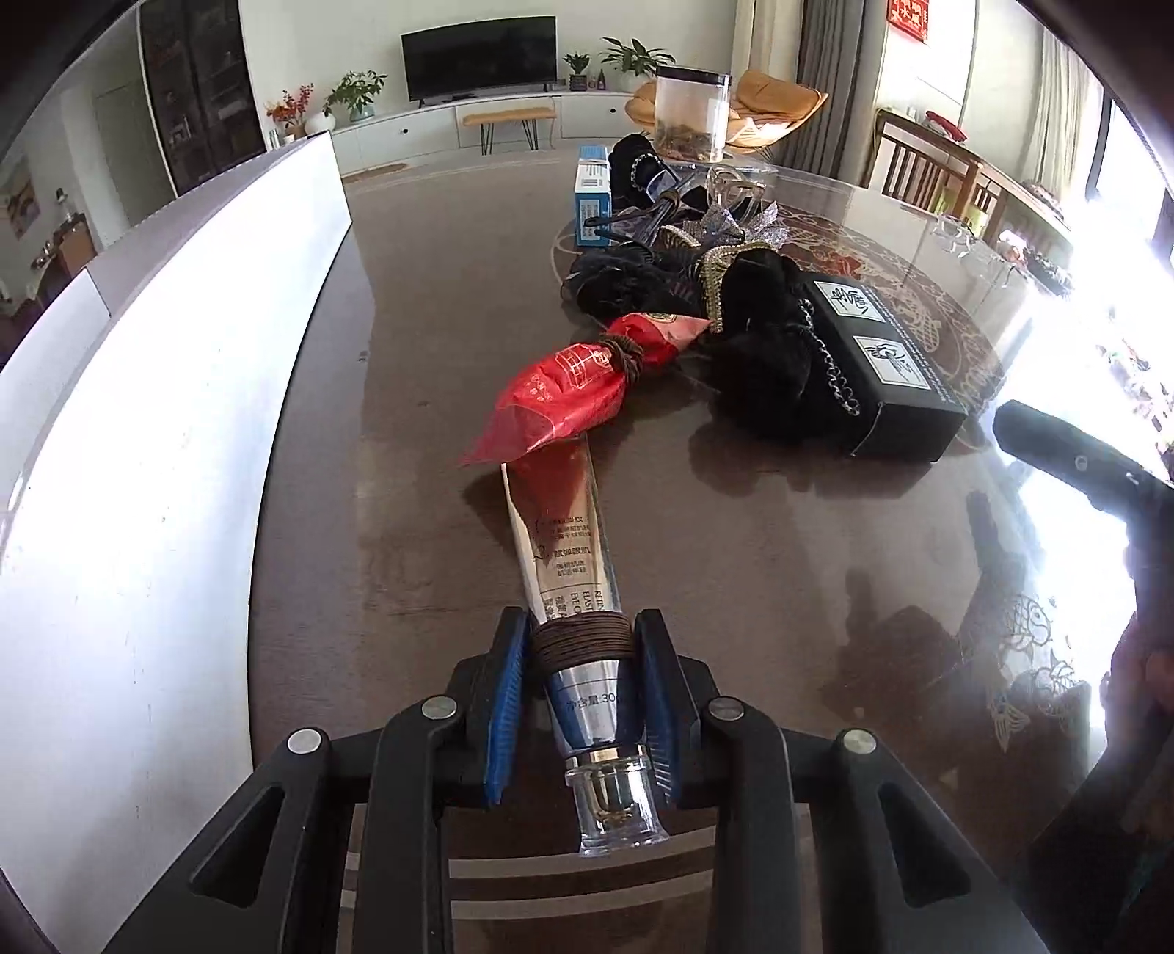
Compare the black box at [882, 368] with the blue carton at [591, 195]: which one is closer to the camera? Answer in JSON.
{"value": "black box"}

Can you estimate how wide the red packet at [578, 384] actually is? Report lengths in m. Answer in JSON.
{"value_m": 0.031}

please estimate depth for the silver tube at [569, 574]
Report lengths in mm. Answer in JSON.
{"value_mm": 133}

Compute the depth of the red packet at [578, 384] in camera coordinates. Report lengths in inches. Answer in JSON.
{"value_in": 6.0}

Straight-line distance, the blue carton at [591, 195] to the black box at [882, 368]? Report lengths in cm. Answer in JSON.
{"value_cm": 20.4}

